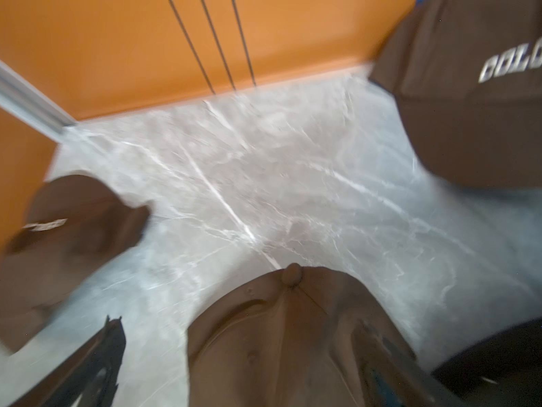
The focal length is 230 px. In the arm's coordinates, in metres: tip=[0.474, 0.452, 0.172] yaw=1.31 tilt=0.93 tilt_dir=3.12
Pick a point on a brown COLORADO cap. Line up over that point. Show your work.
Brown COLORADO cap: at (473, 66)
Going straight down, the gripper lands at: (271, 324)
Offset right in the image ~ 0.201 m
Offset up in the image ~ 0.211 m
Image right, in the arm's axes = (cos(yaw), sin(yaw)) = (cos(1.31), sin(1.31)) = (0.258, 0.966)
Image up, in the arm's axes = (-sin(yaw), cos(yaw)) = (-0.966, 0.258)
Move = offset right * image right + offset up * image up = 0.201 * (0.258, 0.966) + 0.211 * (-0.966, 0.258) = (-0.152, 0.249) m
Target = tip + move = (0.474, 0.452) + (-0.152, 0.249) = (0.322, 0.701) m
Length of the move = sqrt((-0.152)**2 + 0.249**2) = 0.292 m
Lined up to begin with (within 0.02 m)? 0.292 >= 0.02, so no
